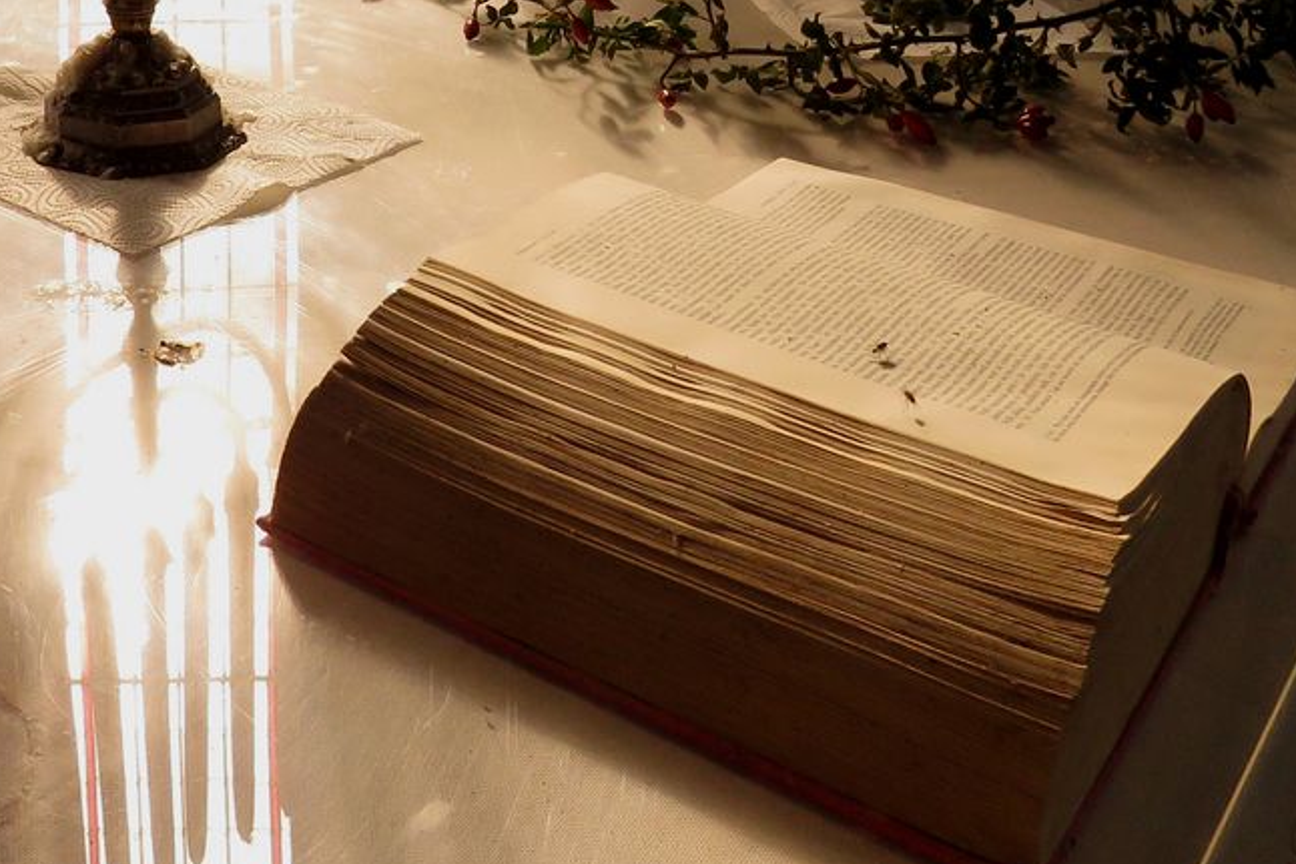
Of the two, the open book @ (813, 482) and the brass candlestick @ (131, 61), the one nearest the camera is the open book.
